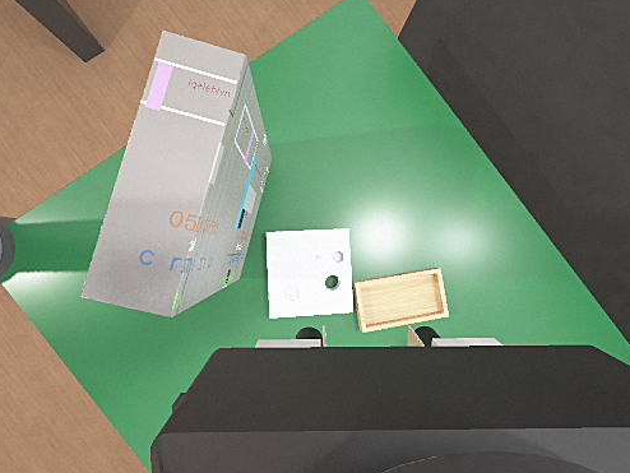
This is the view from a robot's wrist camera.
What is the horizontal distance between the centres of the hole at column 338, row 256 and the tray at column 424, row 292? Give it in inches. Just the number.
4.0

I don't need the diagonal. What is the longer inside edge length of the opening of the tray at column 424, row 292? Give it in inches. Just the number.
4.2

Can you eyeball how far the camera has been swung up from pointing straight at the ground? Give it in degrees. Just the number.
5

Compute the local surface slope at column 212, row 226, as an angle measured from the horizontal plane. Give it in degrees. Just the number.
90

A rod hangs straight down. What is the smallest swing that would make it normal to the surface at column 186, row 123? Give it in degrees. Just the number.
0

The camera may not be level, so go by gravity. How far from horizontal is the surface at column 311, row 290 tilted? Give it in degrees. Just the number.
0

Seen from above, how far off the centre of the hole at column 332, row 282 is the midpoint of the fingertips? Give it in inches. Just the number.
0.8

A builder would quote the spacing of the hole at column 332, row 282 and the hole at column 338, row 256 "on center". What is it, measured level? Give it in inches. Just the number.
1.3

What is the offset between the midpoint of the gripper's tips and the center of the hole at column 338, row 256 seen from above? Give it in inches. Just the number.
1.5

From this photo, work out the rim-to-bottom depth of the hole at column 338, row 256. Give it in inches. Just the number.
0.4

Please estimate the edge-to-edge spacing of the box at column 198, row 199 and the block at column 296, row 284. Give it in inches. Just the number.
0.8

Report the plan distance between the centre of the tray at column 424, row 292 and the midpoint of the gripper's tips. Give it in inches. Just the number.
4.6

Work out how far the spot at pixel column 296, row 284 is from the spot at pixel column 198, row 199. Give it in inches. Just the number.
8.7

